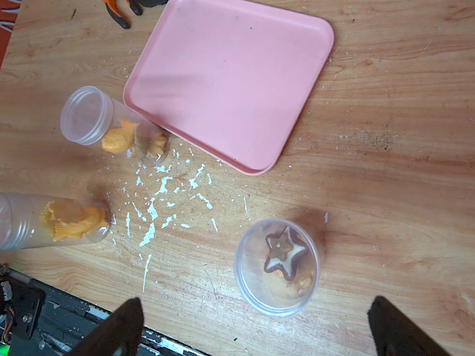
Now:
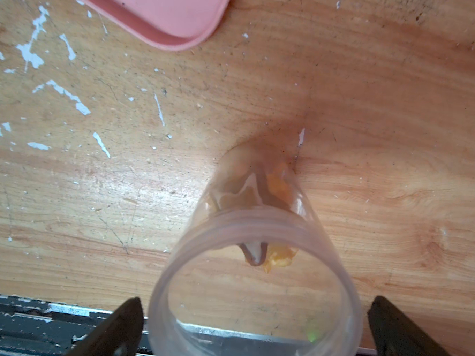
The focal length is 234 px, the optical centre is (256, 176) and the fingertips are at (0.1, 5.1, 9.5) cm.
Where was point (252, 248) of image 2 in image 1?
[285, 265]
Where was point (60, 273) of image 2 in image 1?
[175, 311]
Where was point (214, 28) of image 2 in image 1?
[274, 163]
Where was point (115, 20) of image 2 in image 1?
[230, 165]
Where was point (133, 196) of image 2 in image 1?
[225, 256]
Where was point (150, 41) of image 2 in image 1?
[244, 172]
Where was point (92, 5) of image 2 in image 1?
[222, 160]
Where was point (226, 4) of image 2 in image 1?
[279, 153]
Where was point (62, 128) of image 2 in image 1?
[198, 216]
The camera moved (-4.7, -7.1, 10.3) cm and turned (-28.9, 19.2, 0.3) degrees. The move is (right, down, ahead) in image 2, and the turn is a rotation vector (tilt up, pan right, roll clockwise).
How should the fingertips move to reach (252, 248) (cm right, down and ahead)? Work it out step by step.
Same point in image 1: (285, 265)
Lens distortion: small
With the camera's turn undone = (285, 265) rotated by (28.9, -19.2, -0.3) degrees = (205, 142)
Shift in y = 142 - 248 = -106 px
Pixels from centre = 142 - 176 = -34 px
Depth = (focal length · move down - pixels from centre · move ahead) / shift = (234 · (-7.1) - (-34) · 10.3) / (-106) = (-1661.4 - (-350.2)) / (-106) = -1311.2 / (-106) = 12.4 cm
Right of the camera ≈ -0.2 cm
Down from the camera ≈ 3.6 cm
From the fingertips = (right, down, depth) - fingertips = (-0.2, 3.6, 12.4) - (0.1, 5.1, 9.5) = (-0.3, -1.5, 2.9) cm
Between the fingers? no
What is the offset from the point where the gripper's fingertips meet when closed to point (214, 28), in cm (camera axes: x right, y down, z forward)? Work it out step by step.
Same point in image 1: (274, 163)
Lens distortion: small
With the camera's turn undone = (274, 163) rotated by (28.9, -19.2, -0.3) degrees = (188, 25)
Shift in x = 188 - 214 = -26 px
Pixels from centre = 188 - 256 = -68 px
Depth = (focal length · move right - pixels from centre · move ahead) / shift = (234 · (-4.7) - (-68) · 10.3) / (-26) = (-1099.8 - (-700.4)) / (-26) = -399.4 / (-26) = 15.4 cm
Right of the camera ≈ -2.8 cm
Down from the camera ≈ -9.1 cm
From the fingertips = (right, down, depth) - fingertips = (-2.8, -9.1, 15.4) - (0.1, 5.1, 9.5) = (-2.9, -14.2, 5.9) cm
Between the fingers? no
